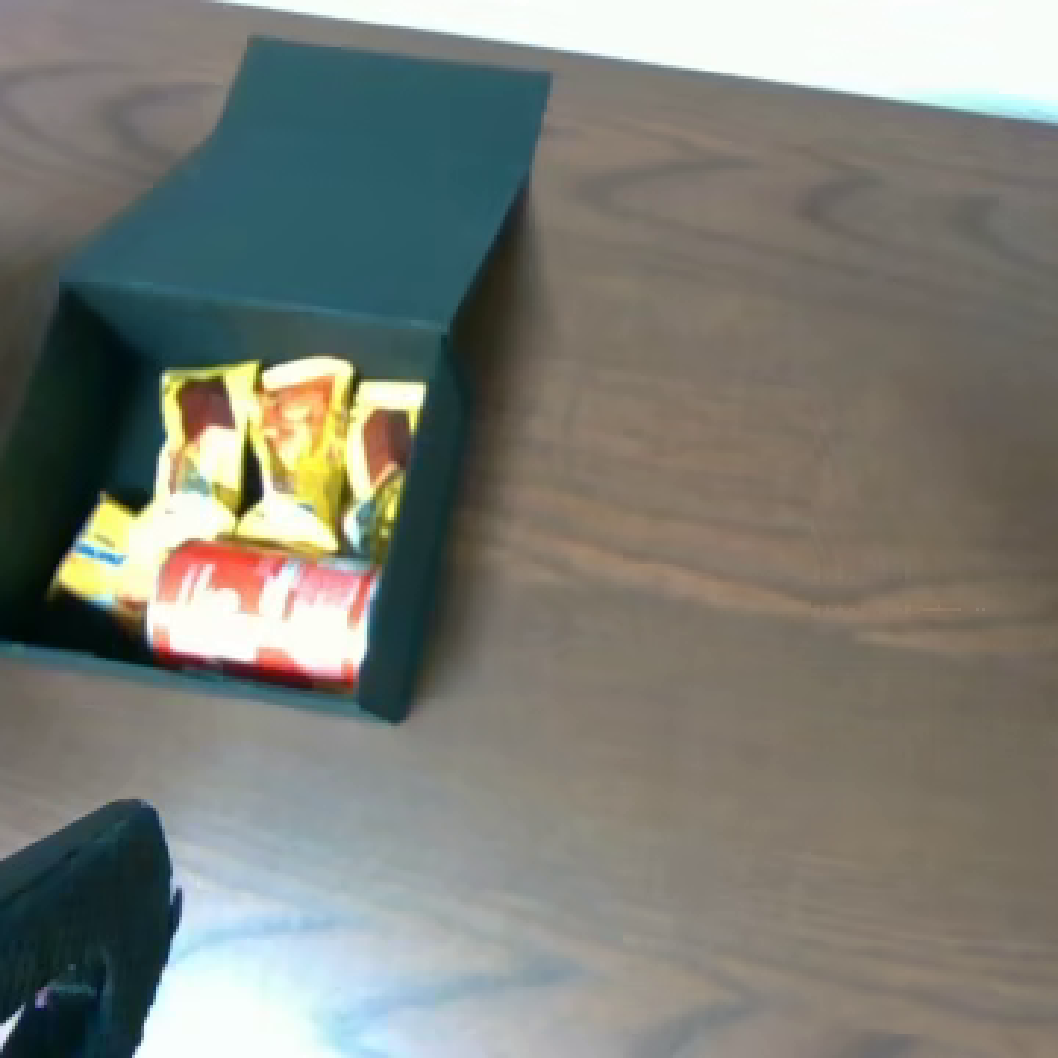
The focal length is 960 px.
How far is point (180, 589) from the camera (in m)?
0.434
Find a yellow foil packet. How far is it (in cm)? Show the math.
Pixel: (207, 398)
Opposite edges: (167, 442), (243, 451)
Span in the image = sqrt((243 - 167)^2 + (451 - 442)^2) = 77 px
Real span ≈ 4.0 cm
Depth = focal length * real span / span in the image = 960 * 4.0 / 77 = 49.9 cm
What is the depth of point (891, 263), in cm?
56.2
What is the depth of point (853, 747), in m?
0.473
